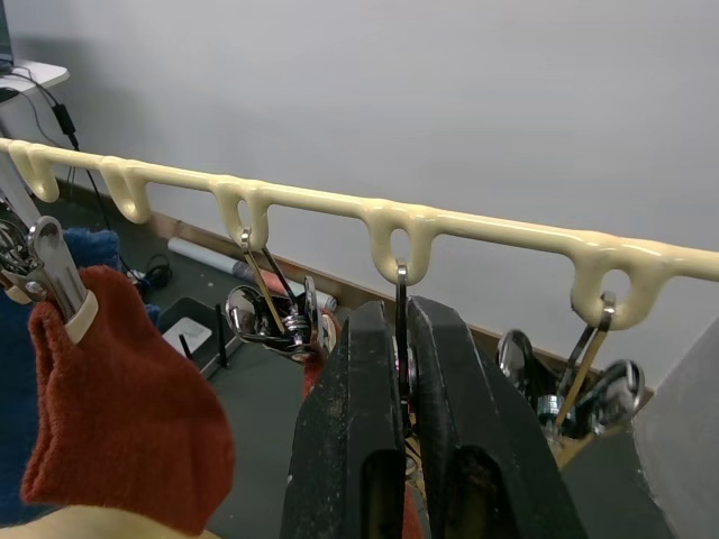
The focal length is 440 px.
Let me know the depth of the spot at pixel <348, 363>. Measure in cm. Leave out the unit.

7.4

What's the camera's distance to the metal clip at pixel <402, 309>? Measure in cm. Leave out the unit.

10.5

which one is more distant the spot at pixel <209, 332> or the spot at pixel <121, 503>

spot at pixel <209, 332>

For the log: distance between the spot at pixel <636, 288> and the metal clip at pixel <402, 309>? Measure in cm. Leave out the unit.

5.3

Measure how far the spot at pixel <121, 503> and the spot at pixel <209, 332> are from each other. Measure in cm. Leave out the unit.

95.0

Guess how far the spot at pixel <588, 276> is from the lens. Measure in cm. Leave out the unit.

10.0

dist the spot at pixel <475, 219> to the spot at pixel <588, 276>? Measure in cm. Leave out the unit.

2.9

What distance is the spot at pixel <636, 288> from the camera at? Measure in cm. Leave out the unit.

9.8

